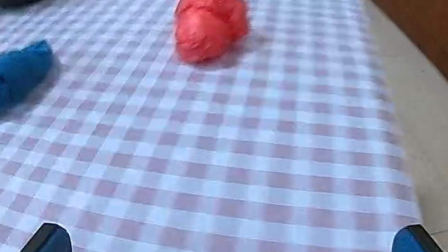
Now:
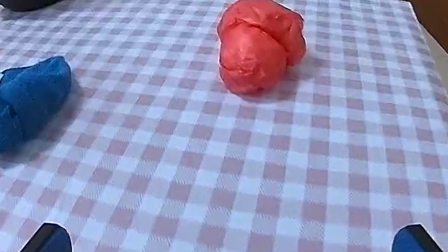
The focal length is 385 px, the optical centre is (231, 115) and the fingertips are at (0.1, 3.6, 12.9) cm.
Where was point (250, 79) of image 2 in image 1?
[197, 50]
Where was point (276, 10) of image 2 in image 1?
out of view
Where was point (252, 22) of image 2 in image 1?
[201, 4]
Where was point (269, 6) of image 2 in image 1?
out of view
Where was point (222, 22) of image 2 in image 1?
[178, 8]
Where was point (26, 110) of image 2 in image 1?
[14, 78]
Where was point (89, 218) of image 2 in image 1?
[60, 156]
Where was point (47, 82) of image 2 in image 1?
[32, 55]
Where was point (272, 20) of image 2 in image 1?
[218, 3]
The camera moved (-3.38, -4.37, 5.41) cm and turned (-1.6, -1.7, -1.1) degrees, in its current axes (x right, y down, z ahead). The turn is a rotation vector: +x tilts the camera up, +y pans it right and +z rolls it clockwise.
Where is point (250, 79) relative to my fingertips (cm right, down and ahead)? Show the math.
Same point in image 1: (197, 50)
Lens distortion: small
Corrected for the turn = (197, 50) rotated by (1.6, 1.7, 1.1) degrees = (210, 39)
Shift in x = 210 - 250 = -40 px
Pixels from centre = 210 - 231 = -21 px
Depth = (focal length * move right - pixels from centre * move ahead) / shift = (385 * (-3.38) - (-21) * 5.41) / (-40) = (-1301.3 - (-113.61)) / (-40) = -1187.69 / (-40) = 29.7 cm
Right of the camera = (x - centre x) * depth / focal length = (250 - 231) * 29.7 / 385 = 1.5 cm
Down from the camera = (y - centre y) * depth / focal length = (79 - 115) * 29.7 / 385 = -2.8 cm
From the fingertips = (right, down, depth) - fingertips = (1.5, -2.8, 29.7) - (0.1, 3.6, 12.9) = (1.4, -6.4, 16.8) cm
Between the fingers? no
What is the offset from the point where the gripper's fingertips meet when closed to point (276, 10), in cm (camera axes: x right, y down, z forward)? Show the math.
Same point in image 1: out of view, so can't triangulate
Estimated depth: about 33.3 cm
Right of the camera: about 4.1 cm
Down from the camera: about -9.4 cm
From the fingertips = (right, down, depth) - fingertips = (4.1, -9.4, 33.3) - (0.1, 3.6, 12.9) = (4.0, -13.0, 20.4) cm
Between the fingers? no
